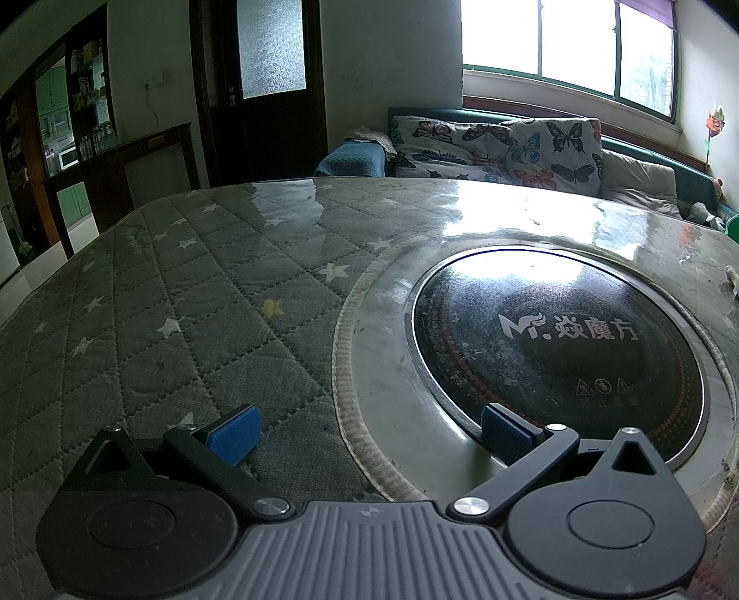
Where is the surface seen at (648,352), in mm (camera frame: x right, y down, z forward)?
(196, 19, 188)

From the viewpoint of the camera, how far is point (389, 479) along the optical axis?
0.134 m

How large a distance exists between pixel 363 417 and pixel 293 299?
111 millimetres

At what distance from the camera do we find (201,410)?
162 mm

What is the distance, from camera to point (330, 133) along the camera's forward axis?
1786mm

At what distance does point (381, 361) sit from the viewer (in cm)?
19.3

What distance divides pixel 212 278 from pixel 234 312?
2.53 inches

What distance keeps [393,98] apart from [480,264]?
1829 millimetres

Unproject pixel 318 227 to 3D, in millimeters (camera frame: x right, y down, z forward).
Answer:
(-57, -100, 338)

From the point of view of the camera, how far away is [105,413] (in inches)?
6.08

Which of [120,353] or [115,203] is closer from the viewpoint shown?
[120,353]

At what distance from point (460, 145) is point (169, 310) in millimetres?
1654

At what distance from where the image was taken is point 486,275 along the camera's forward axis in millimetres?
264

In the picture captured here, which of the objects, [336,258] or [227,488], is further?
[336,258]

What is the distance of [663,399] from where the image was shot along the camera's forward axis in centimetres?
15.6

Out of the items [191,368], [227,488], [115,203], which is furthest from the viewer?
[115,203]

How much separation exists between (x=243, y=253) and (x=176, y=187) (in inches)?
95.04

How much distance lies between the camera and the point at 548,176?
1.472m

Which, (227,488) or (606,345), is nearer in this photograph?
(227,488)

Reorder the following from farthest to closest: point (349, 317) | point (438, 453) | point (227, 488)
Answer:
point (349, 317) → point (438, 453) → point (227, 488)

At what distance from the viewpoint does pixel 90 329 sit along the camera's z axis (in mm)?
218

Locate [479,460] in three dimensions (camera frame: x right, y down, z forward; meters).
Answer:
(0.048, 0.061, 0.142)

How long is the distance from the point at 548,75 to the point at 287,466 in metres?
2.983
